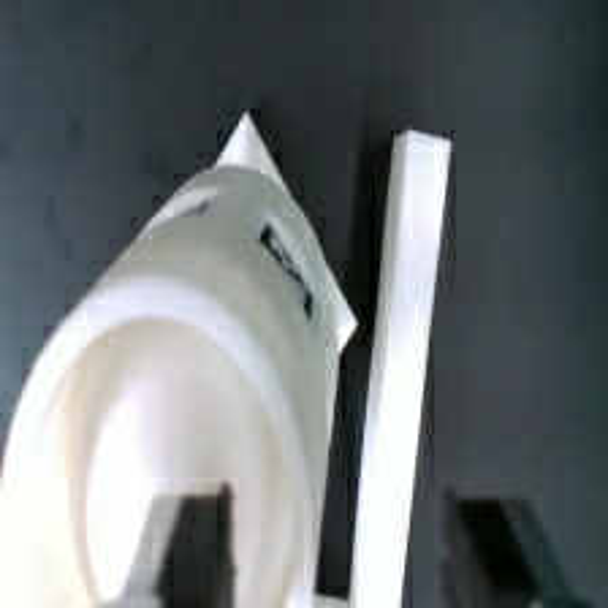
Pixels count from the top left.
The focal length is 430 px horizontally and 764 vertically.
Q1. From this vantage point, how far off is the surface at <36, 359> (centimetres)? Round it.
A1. Its depth is about 23 cm.

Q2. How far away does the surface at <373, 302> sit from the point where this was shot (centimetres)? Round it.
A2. Around 24 cm.

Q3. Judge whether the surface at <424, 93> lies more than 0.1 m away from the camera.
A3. Yes

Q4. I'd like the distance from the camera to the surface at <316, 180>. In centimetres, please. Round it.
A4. It's roughly 23 cm from the lens.

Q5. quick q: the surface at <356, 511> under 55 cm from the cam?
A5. Yes

